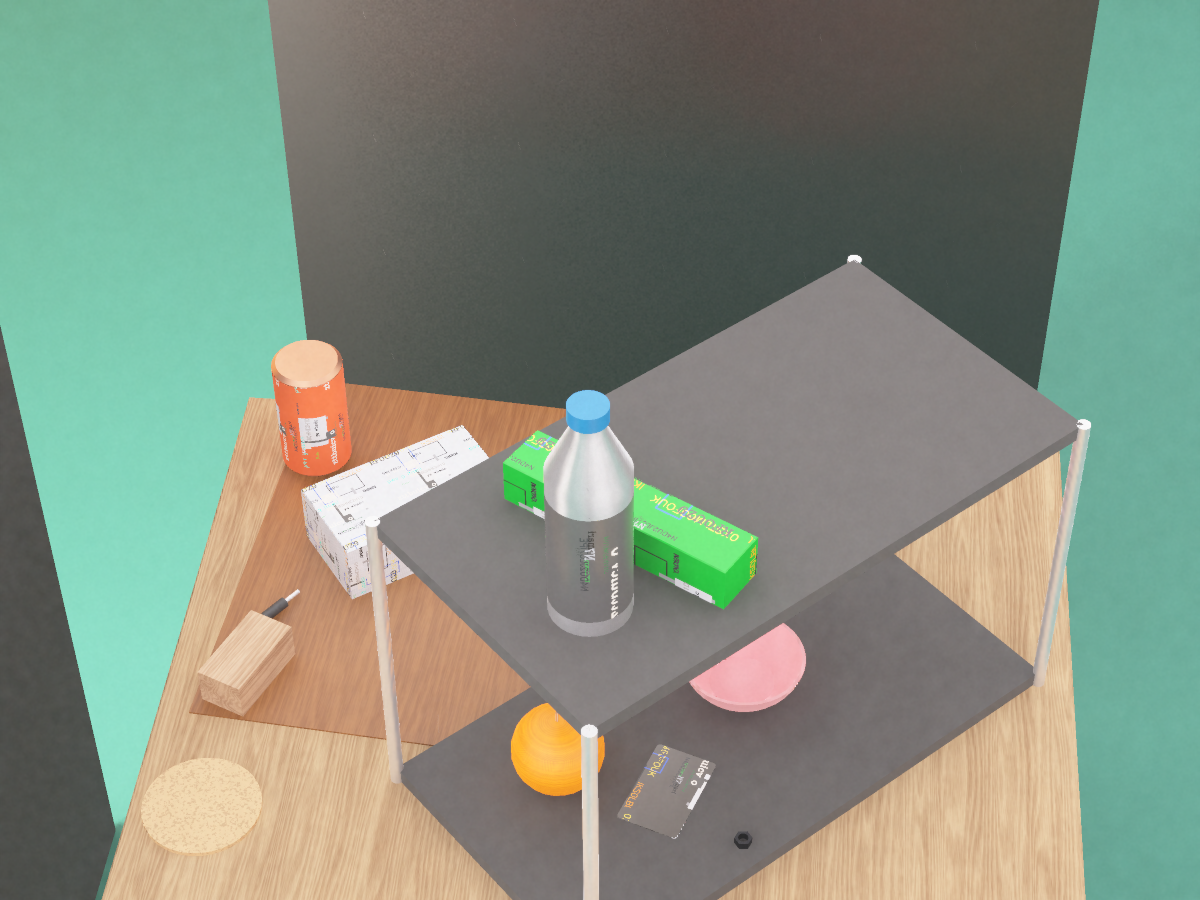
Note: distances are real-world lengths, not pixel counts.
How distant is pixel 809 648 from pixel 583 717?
48.1cm

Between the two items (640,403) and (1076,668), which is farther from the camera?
(1076,668)

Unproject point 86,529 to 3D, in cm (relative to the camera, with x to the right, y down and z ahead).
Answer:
(-69.5, 10.8, 332.6)

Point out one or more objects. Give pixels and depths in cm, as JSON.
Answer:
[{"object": "can", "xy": [311, 407], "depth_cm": 227.4}, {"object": "nut", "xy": [743, 836], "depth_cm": 201.1}]

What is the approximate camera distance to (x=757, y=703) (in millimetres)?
2071

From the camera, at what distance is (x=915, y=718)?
2105mm

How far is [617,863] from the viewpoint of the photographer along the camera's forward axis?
199.5cm

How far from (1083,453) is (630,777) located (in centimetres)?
46.2

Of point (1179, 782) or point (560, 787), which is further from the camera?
point (1179, 782)

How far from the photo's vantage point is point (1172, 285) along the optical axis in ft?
12.094

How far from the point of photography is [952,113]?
96.88 inches

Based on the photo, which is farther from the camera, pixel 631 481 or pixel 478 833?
pixel 478 833

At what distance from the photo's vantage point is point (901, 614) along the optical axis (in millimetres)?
2192

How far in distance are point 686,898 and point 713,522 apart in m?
0.347

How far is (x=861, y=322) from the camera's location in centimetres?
202.9

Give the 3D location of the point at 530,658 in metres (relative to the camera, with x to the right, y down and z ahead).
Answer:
(-0.050, 0.150, 1.764)

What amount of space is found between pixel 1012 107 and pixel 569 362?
585 millimetres

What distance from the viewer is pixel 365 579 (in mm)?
2217
